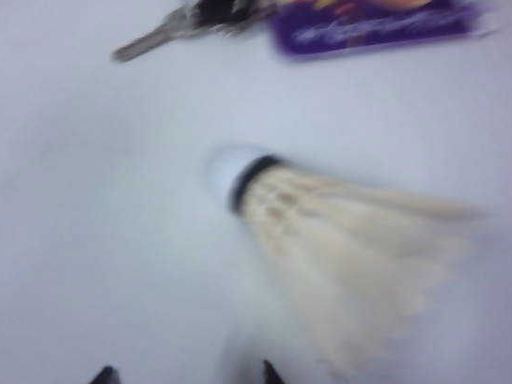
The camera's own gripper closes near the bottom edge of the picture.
How far must the end effector travel sideways and vertically to aim directly at the keys at x=177, y=21? Answer in a sentence. -> It needs 18 millimeters left and 57 millimeters up.
How far away from the viewer does the keys at x=177, y=21 sit? Answer in a sentence. -> It's roughly 209 millimeters from the lens.
